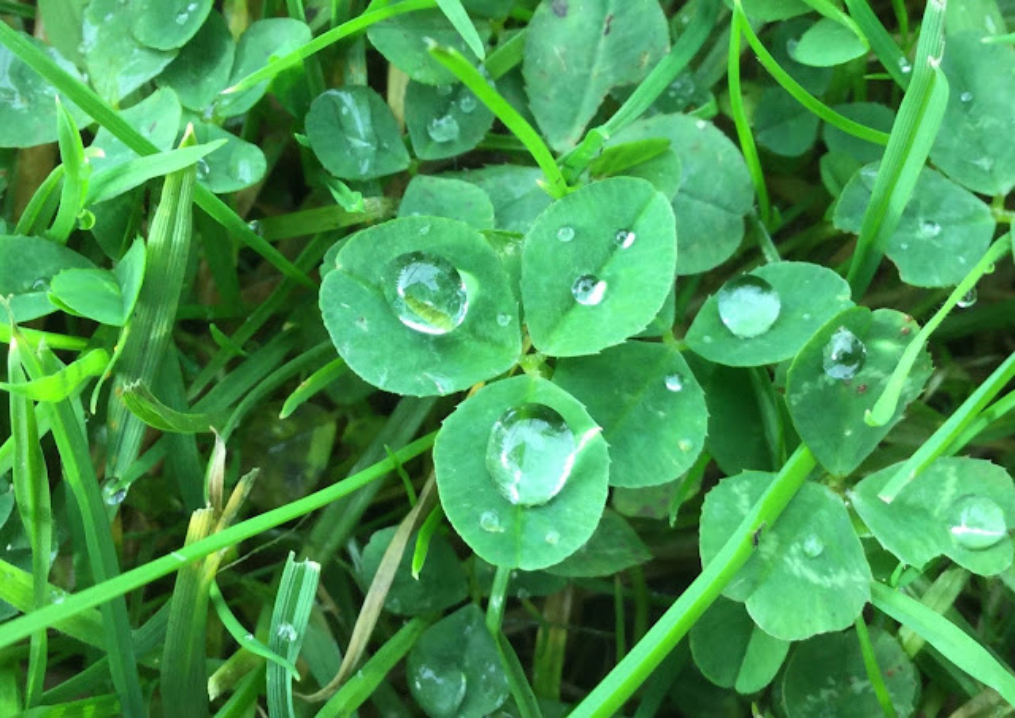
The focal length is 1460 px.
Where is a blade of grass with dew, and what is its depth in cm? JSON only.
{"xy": [151, 309], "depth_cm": 11.6}
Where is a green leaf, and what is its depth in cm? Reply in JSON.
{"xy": [440, 317], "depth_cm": 10.7}
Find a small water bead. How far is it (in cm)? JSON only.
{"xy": [530, 454], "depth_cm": 10.5}
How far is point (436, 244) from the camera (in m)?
0.109
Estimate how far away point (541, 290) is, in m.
0.109
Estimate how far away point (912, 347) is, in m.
0.108
